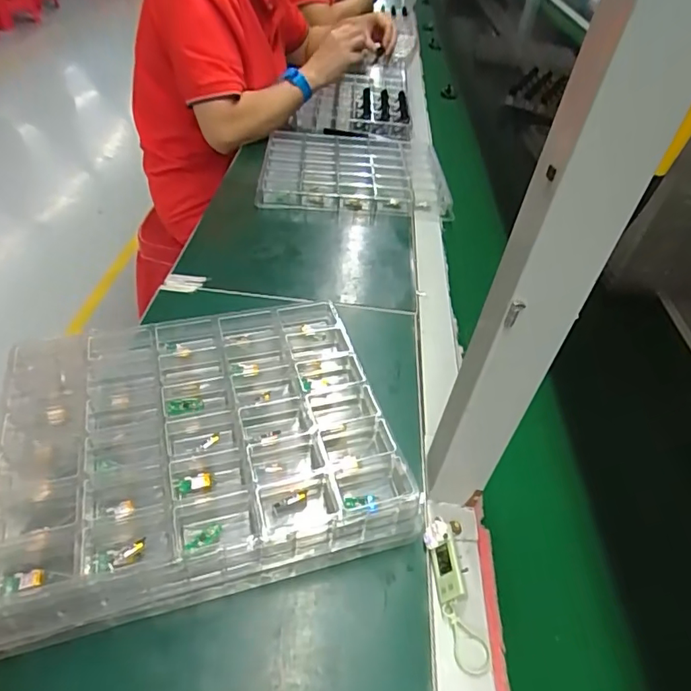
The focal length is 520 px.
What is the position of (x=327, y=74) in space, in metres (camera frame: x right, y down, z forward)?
(-0.033, -0.513, 0.989)

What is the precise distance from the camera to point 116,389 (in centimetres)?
45.9

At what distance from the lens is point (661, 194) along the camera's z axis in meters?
0.59

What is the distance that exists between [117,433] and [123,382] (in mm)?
59

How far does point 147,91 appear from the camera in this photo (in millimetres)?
935

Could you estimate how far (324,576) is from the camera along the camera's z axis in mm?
382

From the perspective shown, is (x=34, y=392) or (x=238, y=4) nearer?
(x=34, y=392)

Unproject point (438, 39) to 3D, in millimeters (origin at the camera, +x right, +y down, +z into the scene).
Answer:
(295, -964, 1647)

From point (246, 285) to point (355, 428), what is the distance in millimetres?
268

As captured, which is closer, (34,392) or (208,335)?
(34,392)

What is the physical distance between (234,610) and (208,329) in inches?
9.96

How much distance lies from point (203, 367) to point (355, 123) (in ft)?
2.26

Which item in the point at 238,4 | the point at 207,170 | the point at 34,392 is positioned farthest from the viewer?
the point at 207,170

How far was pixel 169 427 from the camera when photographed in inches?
16.51

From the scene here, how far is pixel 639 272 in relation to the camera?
0.68 m

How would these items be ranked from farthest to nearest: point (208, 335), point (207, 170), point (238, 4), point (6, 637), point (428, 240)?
point (207, 170), point (238, 4), point (428, 240), point (208, 335), point (6, 637)

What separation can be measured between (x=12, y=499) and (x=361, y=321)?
1.201 feet

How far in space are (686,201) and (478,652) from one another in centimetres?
54.2

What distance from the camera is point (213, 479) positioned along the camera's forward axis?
40.1 cm

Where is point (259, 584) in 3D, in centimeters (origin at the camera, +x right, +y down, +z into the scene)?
(-6.2, 17.3, 37.8)

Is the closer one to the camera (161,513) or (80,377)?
(161,513)

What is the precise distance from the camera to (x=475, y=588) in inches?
15.40

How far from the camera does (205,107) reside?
0.88 m
